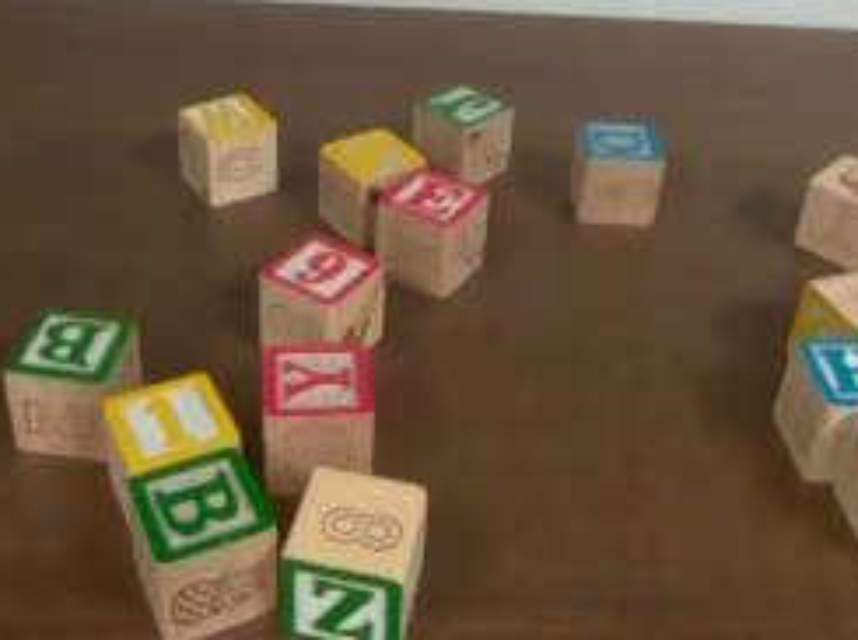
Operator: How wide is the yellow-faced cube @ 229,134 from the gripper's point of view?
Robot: About 3.7 centimetres.
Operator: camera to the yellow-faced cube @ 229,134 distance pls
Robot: About 43.8 centimetres.
